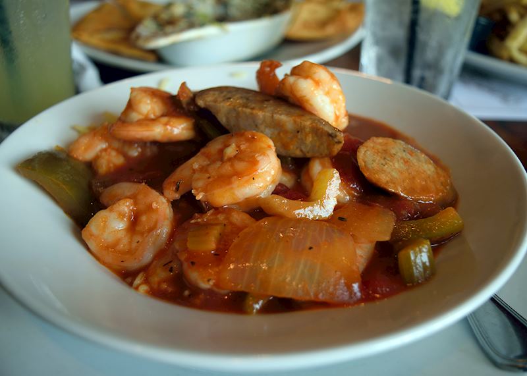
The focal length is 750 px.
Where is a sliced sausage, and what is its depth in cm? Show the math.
Pixel: (272, 120)
Edges: (197, 93), (340, 147)
Span in pixels = √((340 - 197)² + (147 - 93)²) = 153 px
Actual span ≈ 6.5 cm
Distance = focal length · actual span / span in pixels = 750 · 6.5 / 153 = 31.9 cm
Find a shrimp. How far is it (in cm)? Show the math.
Pixel: (228, 172)
Edges: (163, 188), (277, 159)
Span in pixels = √((277 - 163)² + (188 - 159)²) = 118 px
Actual span ≈ 4.7 cm
Distance = focal length · actual span / span in pixels = 750 · 4.7 / 118 = 29.9 cm
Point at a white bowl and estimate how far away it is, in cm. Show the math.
Pixel: (226, 41)
Edges: (159, 54), (287, 26)
Span in pixels = √((287 - 159)² + (54 - 26)²) = 131 px
Actual span ≈ 9.1 cm
Distance = focal length · actual span / span in pixels = 750 · 9.1 / 131 = 52.1 cm
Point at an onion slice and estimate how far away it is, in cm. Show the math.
Pixel: (292, 261)
Edges: (225, 257), (357, 265)
Span in pixels = √((357 - 225)² + (265 - 257)²) = 132 px
Actual span ≈ 4.7 cm
Distance = focal length · actual span / span in pixels = 750 · 4.7 / 132 = 26.7 cm
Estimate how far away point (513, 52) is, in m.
0.51
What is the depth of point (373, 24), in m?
0.52
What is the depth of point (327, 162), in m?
0.32
